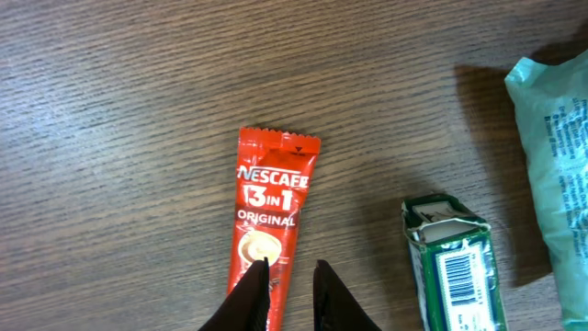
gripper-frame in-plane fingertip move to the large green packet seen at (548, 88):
right: 95 millimeters, up: 51 millimeters
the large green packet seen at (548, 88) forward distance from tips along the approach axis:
40 millimeters
